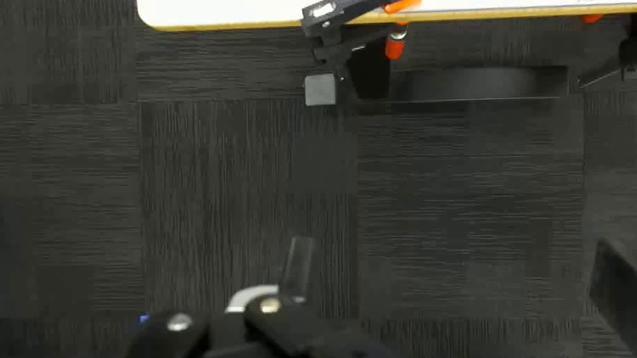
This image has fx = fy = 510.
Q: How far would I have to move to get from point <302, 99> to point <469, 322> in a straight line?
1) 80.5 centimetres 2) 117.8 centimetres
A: 1)
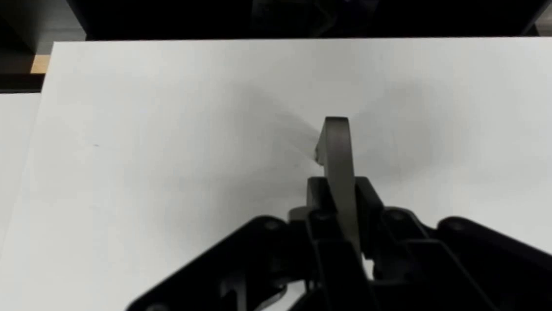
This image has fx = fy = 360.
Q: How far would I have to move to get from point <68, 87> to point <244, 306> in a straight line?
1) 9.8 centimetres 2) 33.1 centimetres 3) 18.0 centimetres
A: 3)
